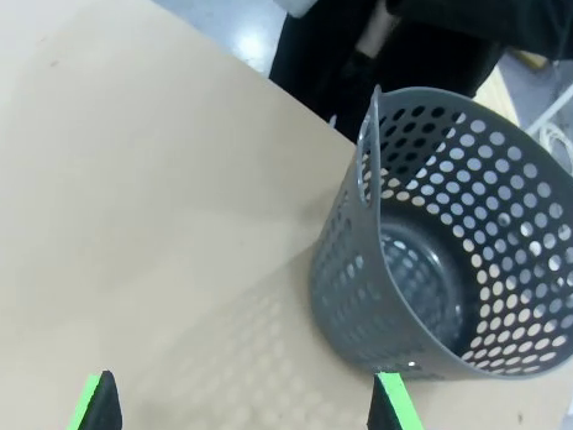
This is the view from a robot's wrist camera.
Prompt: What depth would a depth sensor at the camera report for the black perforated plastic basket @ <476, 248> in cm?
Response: 46.8

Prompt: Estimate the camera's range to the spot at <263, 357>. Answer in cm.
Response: 41.7

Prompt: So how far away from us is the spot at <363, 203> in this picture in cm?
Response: 27.2

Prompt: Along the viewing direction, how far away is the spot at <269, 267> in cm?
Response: 46.2

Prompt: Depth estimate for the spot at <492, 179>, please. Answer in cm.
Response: 41.8

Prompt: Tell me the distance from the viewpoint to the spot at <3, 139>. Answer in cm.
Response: 45.3

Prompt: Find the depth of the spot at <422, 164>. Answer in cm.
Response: 44.3

